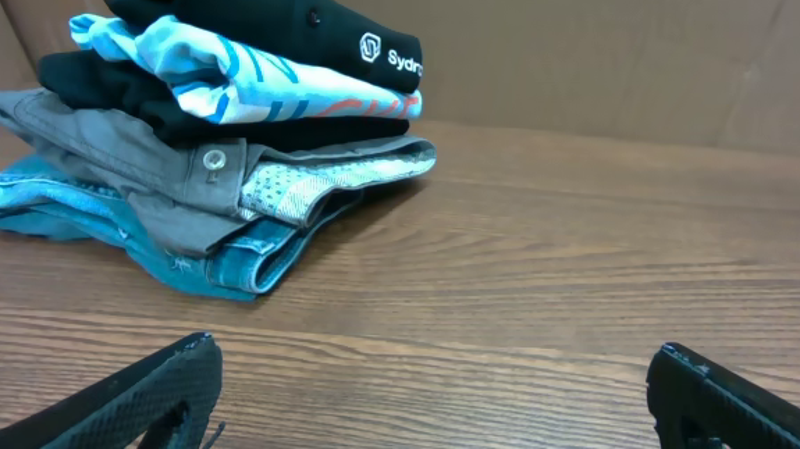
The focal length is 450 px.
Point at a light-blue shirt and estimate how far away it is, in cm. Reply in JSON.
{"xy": [256, 74], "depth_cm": 27.1}
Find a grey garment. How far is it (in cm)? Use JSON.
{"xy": [173, 171], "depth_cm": 29.3}
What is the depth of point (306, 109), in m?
0.309
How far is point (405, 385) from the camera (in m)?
0.266
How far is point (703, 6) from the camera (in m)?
0.523
